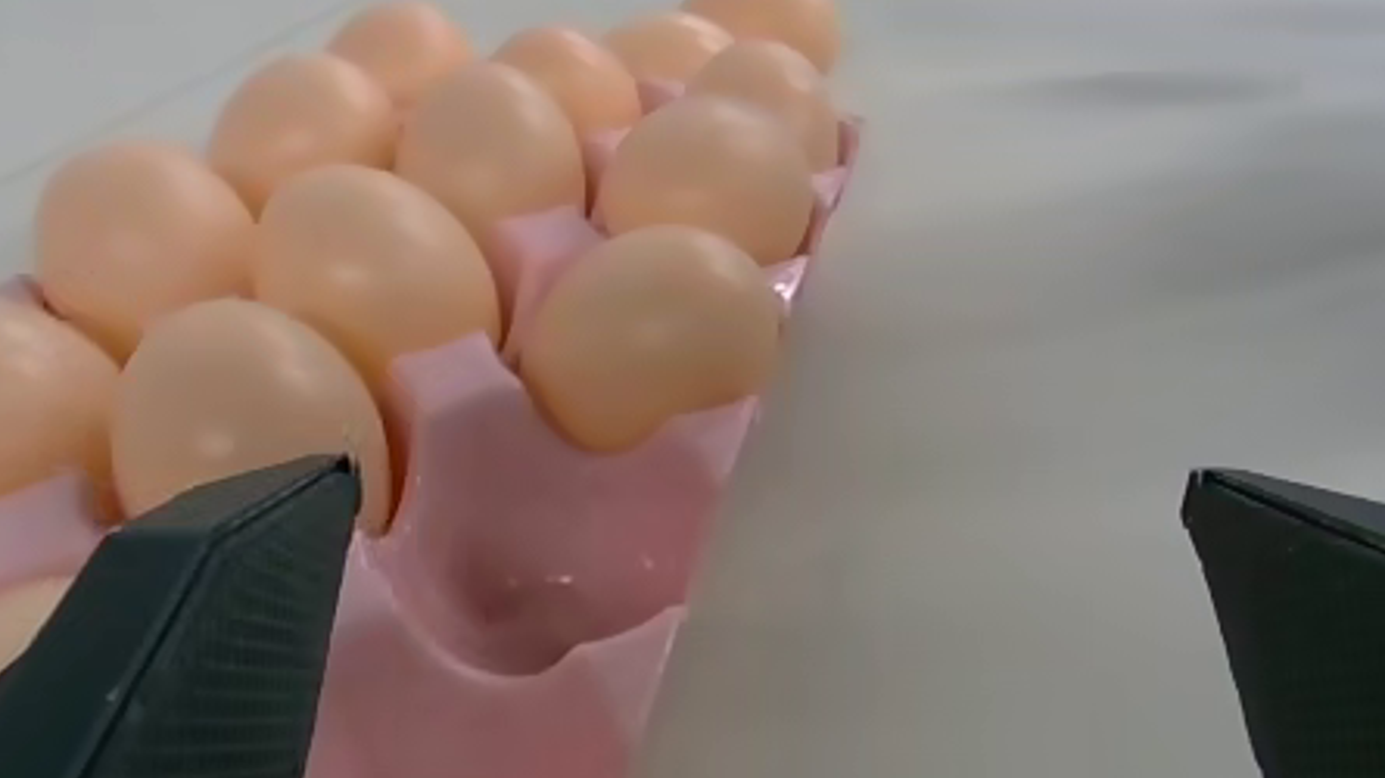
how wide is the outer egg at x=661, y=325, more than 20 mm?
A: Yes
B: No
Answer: A
